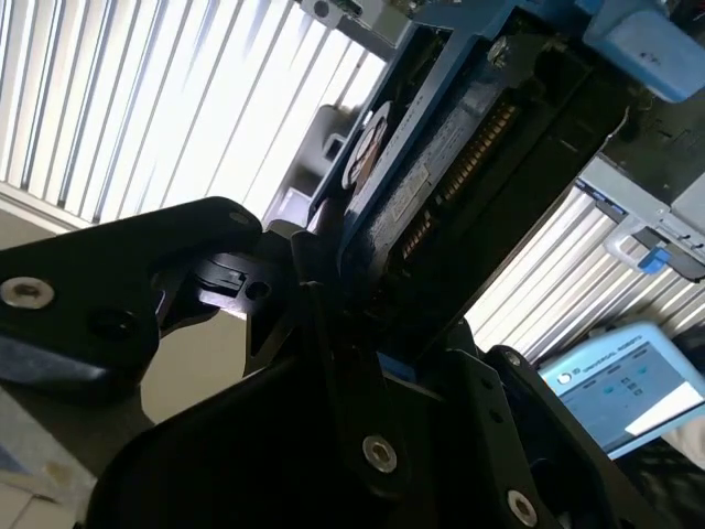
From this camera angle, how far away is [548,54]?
0.079 meters

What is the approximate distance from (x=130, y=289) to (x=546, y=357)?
24.25 inches

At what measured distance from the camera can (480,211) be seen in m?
0.090

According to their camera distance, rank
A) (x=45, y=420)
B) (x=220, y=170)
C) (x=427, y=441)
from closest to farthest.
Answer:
1. (x=45, y=420)
2. (x=427, y=441)
3. (x=220, y=170)

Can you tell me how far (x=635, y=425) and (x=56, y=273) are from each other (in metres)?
0.762

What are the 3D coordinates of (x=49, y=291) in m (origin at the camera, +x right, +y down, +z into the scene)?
(-0.045, 0.003, 0.064)

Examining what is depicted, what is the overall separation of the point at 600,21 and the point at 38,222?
60.0 centimetres

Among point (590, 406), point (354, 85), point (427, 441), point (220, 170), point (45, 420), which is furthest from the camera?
point (590, 406)

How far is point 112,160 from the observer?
18.37 inches

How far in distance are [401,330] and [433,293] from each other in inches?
0.49

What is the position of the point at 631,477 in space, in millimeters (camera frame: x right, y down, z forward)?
(615, 463, 951)

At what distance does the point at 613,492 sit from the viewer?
0.082 metres

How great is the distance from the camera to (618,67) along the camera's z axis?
0.249 ft

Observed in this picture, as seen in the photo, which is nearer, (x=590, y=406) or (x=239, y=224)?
(x=239, y=224)

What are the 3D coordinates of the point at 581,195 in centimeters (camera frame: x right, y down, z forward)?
(25.0, -8.0, 47.4)

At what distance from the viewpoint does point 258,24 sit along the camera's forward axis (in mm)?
397

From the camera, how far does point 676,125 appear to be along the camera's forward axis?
33.2cm

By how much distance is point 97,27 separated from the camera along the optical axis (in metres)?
0.401

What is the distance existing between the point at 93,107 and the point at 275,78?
0.629 feet

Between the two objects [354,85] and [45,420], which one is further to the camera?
[354,85]

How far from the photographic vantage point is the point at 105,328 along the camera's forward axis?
6.5cm

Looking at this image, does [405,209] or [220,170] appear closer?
[405,209]

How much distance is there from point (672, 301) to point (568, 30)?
59.1 centimetres
